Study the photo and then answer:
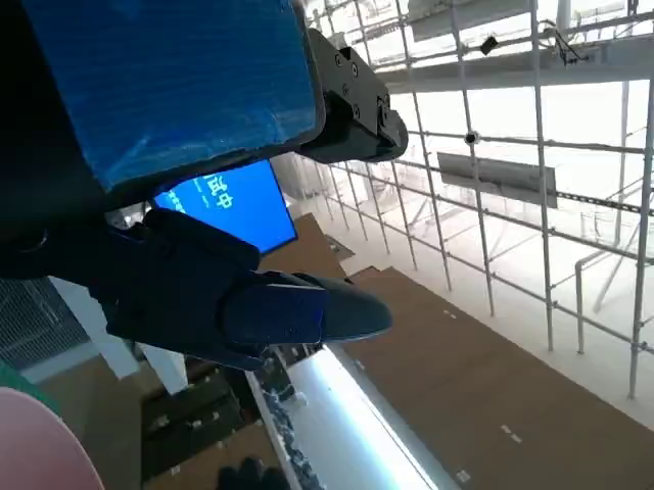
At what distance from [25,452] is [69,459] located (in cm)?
2.9

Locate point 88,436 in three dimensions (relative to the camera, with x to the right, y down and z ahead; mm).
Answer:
(-1179, 940, 1971)

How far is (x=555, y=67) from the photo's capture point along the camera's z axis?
2.150 metres

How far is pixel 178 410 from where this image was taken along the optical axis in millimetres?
2819

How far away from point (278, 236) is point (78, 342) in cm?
62.0

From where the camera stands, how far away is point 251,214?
47.01 inches

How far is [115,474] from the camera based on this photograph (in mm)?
2069

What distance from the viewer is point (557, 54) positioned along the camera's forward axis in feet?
6.972

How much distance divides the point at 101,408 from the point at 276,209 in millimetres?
1833

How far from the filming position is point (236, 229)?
117.1cm

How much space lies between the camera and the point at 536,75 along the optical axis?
7.271ft

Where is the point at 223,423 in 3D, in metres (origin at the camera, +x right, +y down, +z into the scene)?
(-0.675, 1.160, 2.631)

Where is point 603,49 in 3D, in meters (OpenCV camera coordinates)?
(1.345, -0.960, 1.921)

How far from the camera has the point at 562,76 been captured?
212.3 centimetres

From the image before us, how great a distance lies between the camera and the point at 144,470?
7.874 feet
